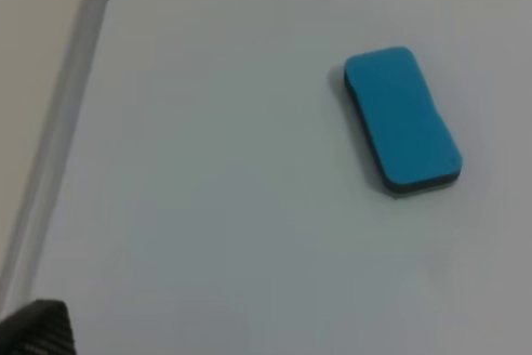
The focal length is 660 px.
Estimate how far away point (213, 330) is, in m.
0.36
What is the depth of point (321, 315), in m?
0.36
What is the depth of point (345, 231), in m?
0.40
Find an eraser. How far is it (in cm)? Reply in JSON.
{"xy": [401, 119], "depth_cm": 42.5}
